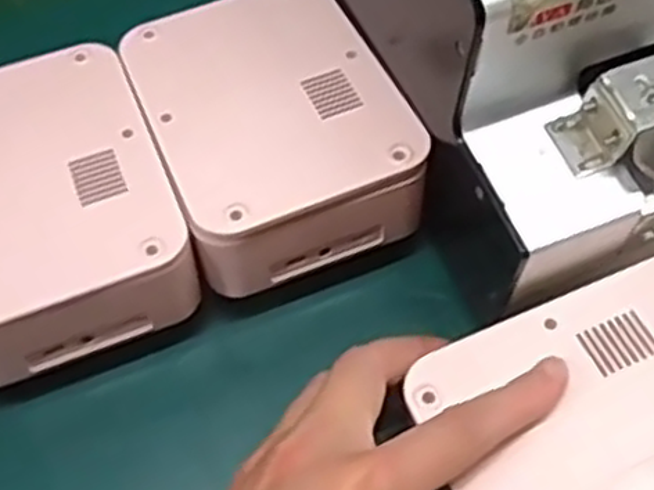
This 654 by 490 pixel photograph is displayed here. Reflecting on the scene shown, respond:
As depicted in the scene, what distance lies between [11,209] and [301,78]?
12.7cm

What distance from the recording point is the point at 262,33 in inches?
15.45

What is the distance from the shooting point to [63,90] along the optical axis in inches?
15.01

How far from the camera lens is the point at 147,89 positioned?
1.241 ft

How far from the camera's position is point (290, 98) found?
0.370m

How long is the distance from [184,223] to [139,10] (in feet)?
0.622

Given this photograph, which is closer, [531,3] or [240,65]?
[531,3]

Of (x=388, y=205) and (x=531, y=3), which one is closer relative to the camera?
(x=531, y=3)

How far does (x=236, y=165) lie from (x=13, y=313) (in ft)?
0.324

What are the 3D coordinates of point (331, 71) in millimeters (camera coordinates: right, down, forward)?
(2, -73, 378)

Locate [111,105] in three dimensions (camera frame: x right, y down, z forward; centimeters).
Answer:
(-8.9, -5.8, 37.4)

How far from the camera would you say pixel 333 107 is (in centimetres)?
36.5

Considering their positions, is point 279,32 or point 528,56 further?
point 279,32

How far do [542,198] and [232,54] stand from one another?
0.147 metres

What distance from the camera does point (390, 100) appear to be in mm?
366

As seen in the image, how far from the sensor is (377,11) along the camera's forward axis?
0.395m

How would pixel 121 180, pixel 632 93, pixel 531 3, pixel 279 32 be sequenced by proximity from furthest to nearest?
1. pixel 279 32
2. pixel 121 180
3. pixel 632 93
4. pixel 531 3

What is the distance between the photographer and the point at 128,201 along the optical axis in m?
0.347

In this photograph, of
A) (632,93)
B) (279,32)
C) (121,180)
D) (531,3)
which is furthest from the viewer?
(279,32)

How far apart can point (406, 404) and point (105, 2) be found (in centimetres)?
28.6

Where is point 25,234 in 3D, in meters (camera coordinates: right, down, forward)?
(-0.113, -0.004, 0.340)

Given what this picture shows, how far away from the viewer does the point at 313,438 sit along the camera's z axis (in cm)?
29.4

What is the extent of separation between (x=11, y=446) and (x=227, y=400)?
91 millimetres
